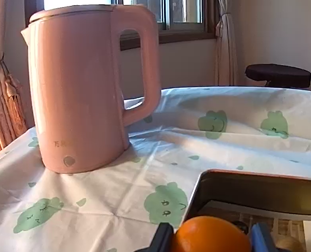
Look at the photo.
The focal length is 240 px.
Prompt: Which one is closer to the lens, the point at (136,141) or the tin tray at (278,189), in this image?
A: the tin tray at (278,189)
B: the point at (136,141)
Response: A: the tin tray at (278,189)

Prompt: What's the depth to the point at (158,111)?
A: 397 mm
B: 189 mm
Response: A: 397 mm

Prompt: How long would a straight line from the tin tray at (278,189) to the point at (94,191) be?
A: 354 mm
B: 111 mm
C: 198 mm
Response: C: 198 mm

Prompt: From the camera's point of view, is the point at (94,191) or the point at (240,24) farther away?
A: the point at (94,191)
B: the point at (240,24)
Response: B: the point at (240,24)

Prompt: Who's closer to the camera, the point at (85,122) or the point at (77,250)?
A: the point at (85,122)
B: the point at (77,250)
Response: B: the point at (77,250)

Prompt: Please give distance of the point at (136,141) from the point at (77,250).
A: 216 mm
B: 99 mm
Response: A: 216 mm

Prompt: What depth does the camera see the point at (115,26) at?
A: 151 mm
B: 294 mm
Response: B: 294 mm

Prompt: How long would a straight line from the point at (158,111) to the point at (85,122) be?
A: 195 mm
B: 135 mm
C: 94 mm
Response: B: 135 mm

